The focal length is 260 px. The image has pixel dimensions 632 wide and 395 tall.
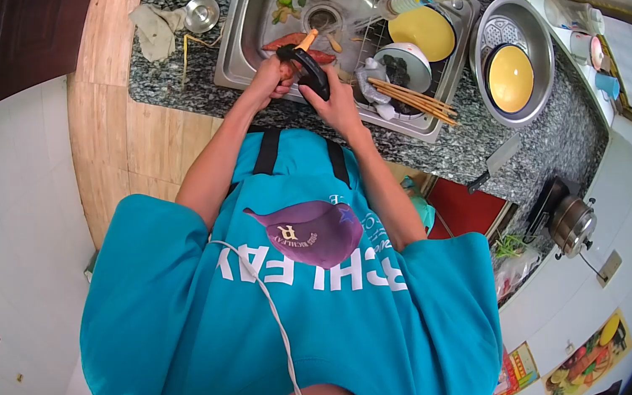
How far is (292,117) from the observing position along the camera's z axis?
0.573m

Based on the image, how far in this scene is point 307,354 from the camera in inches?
6.70

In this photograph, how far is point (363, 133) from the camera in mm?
455

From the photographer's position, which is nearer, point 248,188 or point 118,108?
point 248,188

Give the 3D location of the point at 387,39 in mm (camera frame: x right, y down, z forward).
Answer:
(189, -390, 540)

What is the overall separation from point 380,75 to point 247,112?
1.077 ft

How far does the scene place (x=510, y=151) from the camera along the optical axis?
649mm

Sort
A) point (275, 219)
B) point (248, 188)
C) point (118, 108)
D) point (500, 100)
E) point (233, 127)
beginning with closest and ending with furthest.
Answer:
point (275, 219) → point (248, 188) → point (233, 127) → point (500, 100) → point (118, 108)

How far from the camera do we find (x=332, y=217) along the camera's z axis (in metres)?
0.306

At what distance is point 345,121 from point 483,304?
1.211 ft

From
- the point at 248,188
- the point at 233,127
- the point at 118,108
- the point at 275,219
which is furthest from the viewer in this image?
the point at 118,108

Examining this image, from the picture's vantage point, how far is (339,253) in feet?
0.919

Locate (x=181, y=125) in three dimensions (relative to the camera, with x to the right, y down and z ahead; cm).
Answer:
(-73.8, -39.3, 123.8)

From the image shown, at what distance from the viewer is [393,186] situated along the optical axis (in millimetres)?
423

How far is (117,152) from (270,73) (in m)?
1.446

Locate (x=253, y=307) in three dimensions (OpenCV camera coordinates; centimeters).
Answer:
(-5.3, 10.0, 21.1)

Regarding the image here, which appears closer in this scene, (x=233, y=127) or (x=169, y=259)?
(x=169, y=259)

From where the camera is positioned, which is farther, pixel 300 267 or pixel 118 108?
pixel 118 108

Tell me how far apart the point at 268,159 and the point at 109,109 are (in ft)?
4.542

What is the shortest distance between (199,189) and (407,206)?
333 millimetres

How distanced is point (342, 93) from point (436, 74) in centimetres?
30.3

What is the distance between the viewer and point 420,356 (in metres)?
0.189

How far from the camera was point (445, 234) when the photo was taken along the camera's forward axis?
1.228 metres
